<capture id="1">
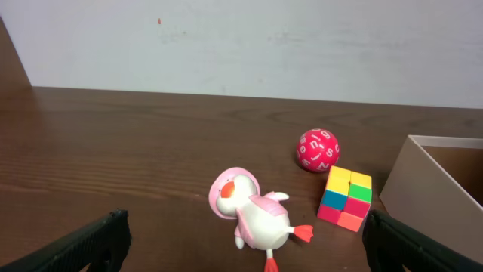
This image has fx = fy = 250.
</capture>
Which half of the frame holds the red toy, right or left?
Right.

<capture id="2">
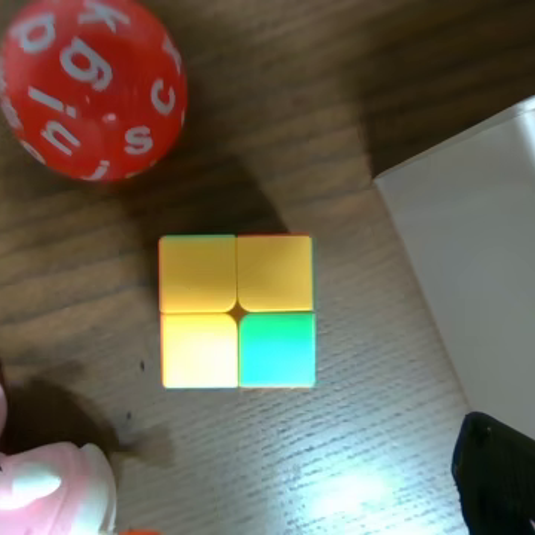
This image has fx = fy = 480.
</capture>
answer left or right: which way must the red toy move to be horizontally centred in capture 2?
Right.

